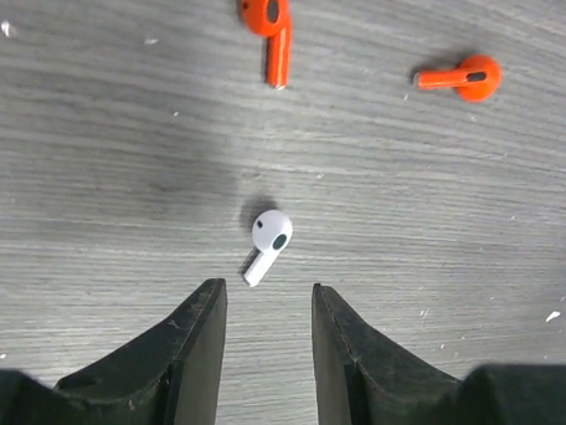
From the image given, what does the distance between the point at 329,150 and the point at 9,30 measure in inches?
4.14

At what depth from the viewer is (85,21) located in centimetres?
13.0

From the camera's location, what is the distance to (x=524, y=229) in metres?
0.24

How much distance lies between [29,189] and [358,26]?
115mm

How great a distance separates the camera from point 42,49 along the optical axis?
0.424 ft

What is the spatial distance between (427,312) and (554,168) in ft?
0.30

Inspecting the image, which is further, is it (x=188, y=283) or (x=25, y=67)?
(x=188, y=283)

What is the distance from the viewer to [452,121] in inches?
7.63

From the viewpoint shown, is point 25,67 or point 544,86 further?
point 544,86

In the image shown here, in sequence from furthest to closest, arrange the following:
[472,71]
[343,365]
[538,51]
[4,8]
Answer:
[538,51] → [472,71] → [4,8] → [343,365]

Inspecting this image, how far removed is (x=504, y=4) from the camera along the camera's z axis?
0.588 ft

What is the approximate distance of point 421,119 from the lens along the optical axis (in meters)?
0.19

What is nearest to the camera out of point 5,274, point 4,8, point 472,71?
point 4,8

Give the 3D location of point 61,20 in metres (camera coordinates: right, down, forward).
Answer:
(-0.058, -0.050, 0.128)

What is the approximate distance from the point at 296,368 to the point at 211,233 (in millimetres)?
88

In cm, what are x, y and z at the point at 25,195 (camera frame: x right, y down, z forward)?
(-7.7, -0.5, 14.3)

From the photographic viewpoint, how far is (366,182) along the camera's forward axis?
191 millimetres

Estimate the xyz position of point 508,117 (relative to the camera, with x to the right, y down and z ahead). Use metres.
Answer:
(0.093, -0.039, 0.205)

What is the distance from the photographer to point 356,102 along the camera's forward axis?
17.4cm

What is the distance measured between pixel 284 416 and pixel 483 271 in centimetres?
12.3

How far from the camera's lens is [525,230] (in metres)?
0.24

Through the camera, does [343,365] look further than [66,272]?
No

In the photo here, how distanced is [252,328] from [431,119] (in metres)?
0.11
